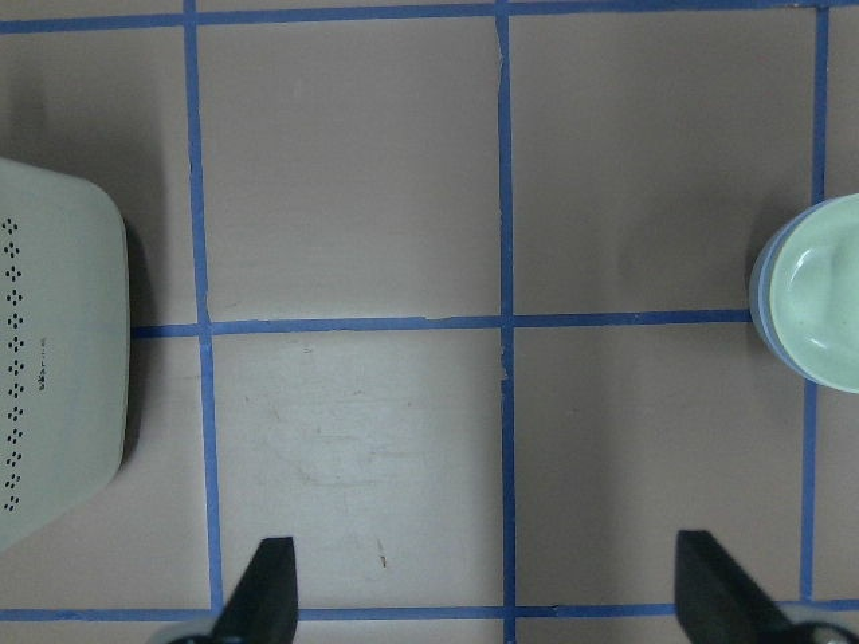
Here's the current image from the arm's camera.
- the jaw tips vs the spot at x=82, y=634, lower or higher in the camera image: Higher.
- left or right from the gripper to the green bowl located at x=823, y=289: Right.
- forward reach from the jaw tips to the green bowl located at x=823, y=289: 0.324 m.
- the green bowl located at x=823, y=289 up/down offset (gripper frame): Up 0.049 m.
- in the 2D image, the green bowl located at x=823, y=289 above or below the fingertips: Above.
